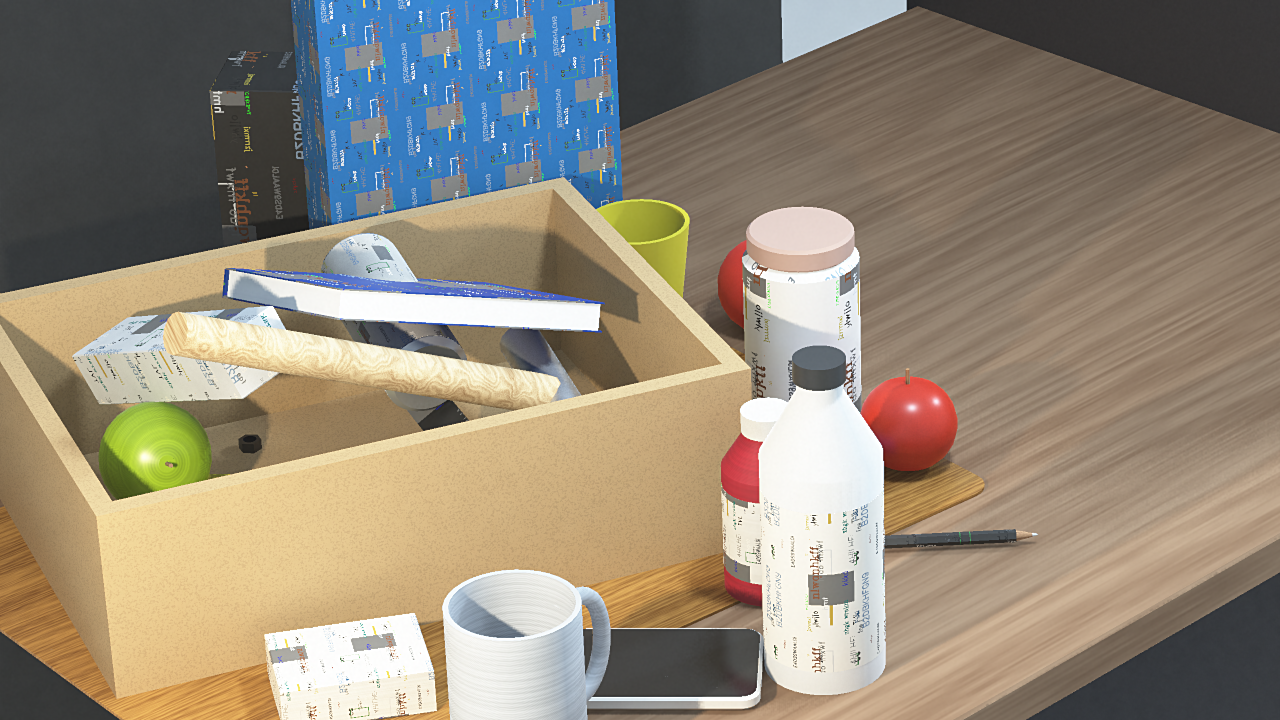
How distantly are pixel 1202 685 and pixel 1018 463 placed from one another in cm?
74.2

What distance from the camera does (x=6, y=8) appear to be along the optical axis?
9.420ft

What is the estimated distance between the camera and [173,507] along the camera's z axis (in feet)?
7.748

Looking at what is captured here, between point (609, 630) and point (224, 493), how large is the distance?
233 millimetres

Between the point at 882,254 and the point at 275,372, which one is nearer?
the point at 275,372

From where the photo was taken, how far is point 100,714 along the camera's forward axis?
3.142 m

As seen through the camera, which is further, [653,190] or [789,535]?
[653,190]

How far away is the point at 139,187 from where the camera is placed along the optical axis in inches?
118.30

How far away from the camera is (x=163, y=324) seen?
8.296 feet

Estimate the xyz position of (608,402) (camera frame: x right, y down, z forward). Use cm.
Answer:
(-1.8, 2.5, 244.6)

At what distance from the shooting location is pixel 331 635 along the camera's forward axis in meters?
2.399

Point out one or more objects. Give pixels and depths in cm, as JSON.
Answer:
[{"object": "mug", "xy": [522, 647], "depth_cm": 223.8}, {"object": "jar", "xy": [800, 296], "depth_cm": 258.3}]

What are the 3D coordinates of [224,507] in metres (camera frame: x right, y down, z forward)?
(-0.235, 0.084, 2.375)

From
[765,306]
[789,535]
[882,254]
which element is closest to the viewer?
[789,535]

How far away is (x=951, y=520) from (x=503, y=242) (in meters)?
0.364

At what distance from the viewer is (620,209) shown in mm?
2752

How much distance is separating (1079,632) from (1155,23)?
783 mm

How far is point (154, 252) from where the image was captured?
9.955ft
